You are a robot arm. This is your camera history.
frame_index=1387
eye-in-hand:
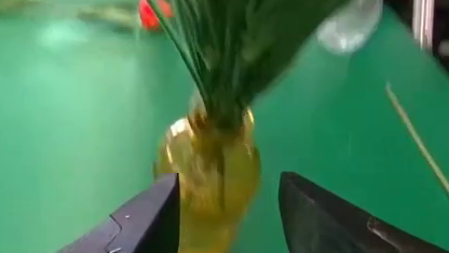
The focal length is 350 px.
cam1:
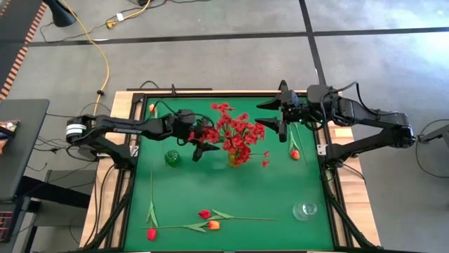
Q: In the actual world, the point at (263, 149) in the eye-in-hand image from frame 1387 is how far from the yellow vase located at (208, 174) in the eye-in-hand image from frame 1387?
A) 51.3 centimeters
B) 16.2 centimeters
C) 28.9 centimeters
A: B)
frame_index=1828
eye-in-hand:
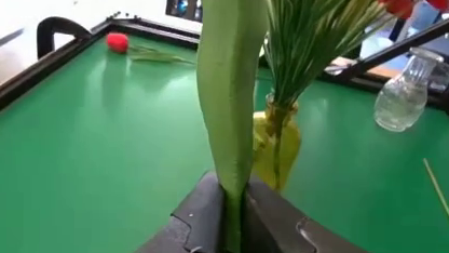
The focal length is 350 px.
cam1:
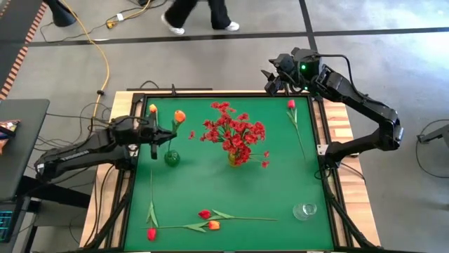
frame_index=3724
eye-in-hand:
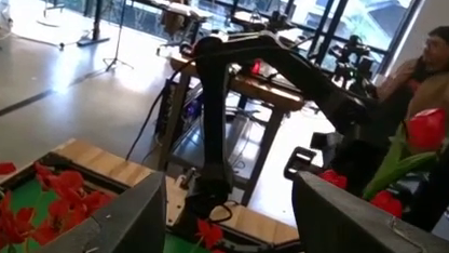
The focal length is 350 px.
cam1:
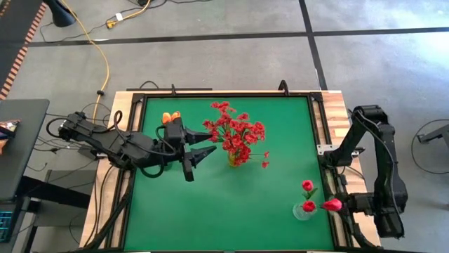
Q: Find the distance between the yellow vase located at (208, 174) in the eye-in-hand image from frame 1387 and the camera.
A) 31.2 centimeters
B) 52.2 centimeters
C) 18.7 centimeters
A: C)
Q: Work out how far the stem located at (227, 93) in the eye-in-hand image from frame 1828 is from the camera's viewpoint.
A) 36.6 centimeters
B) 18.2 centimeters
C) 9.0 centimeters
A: C)
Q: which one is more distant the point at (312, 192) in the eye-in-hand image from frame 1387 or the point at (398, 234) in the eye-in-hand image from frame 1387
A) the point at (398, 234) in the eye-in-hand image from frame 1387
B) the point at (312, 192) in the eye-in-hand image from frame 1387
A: B)
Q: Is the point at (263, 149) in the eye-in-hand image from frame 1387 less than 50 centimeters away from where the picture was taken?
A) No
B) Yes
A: B)
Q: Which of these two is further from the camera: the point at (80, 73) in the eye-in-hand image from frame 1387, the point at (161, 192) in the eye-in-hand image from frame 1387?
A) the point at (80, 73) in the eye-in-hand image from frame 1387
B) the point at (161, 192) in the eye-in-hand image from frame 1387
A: A)
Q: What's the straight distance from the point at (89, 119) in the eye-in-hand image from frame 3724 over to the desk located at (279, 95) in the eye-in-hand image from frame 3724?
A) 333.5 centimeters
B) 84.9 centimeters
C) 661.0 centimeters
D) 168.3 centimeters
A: D)
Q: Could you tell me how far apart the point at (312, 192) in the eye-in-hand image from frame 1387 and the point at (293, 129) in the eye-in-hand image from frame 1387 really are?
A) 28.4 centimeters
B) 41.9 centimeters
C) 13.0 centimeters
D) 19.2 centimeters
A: A)
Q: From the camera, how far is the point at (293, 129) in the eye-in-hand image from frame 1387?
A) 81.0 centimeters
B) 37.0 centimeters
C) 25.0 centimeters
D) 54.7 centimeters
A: B)
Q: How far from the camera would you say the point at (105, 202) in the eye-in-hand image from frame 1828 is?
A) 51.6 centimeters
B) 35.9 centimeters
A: B)
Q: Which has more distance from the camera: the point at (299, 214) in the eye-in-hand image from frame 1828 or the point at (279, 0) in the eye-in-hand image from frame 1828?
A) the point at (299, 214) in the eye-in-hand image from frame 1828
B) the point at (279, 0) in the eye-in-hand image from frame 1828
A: B)
